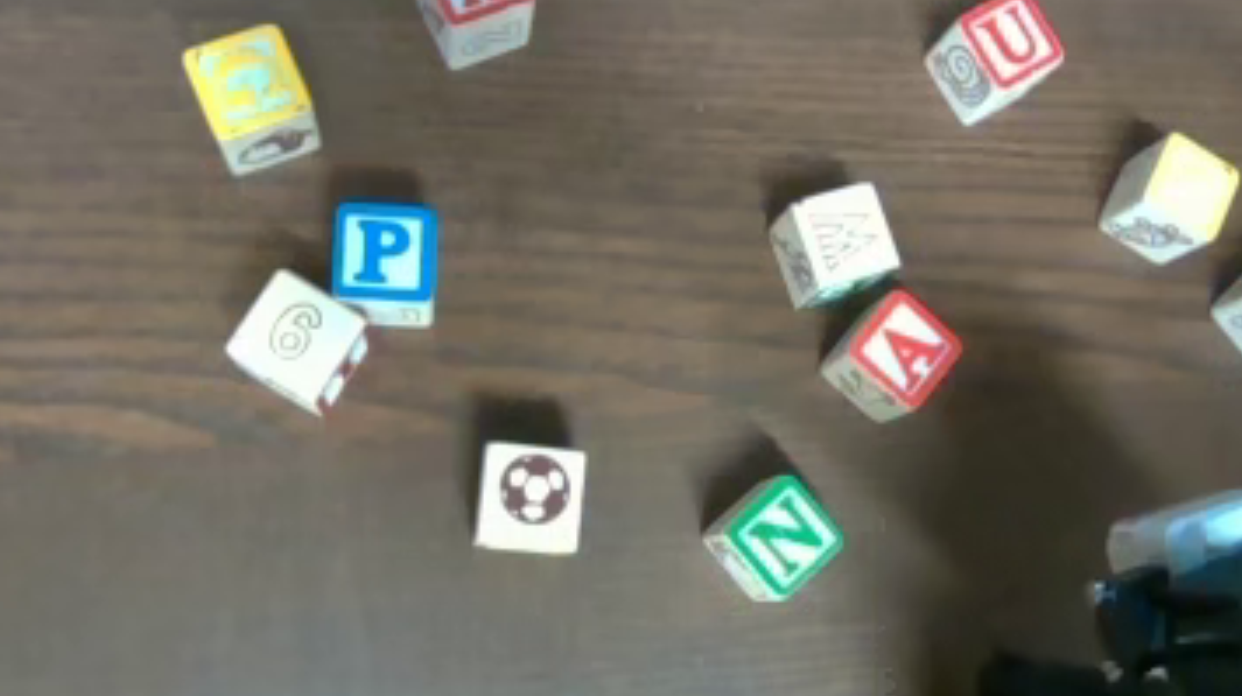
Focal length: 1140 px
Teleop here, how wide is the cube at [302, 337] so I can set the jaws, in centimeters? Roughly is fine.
3 centimeters
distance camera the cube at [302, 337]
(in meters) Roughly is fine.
0.33 meters
